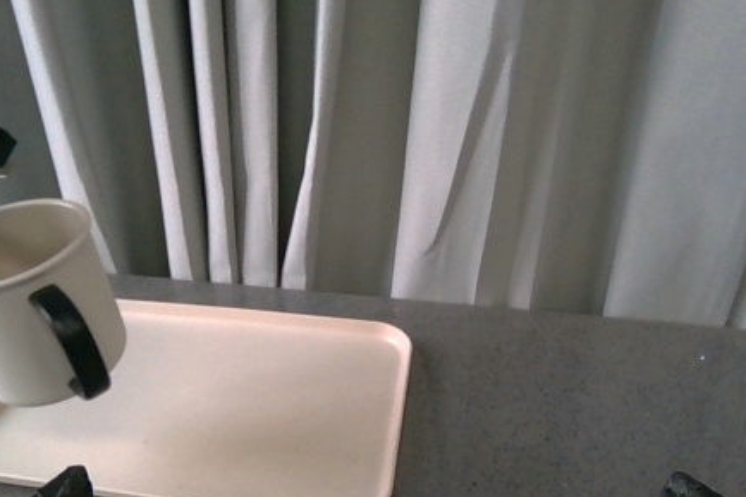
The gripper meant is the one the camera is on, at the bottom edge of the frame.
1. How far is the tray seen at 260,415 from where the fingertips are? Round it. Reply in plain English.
Straight-line range from the fingertips to the tray seen at 260,415: 40 centimetres.
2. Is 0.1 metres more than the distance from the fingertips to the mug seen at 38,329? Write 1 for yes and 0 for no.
0
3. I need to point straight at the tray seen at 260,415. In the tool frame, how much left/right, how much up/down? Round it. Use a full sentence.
It's 5 centimetres left and 23 centimetres down in the gripper's frame.
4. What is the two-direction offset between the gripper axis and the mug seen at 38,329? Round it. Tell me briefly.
Move the gripper 15 centimetres left and 10 centimetres down.
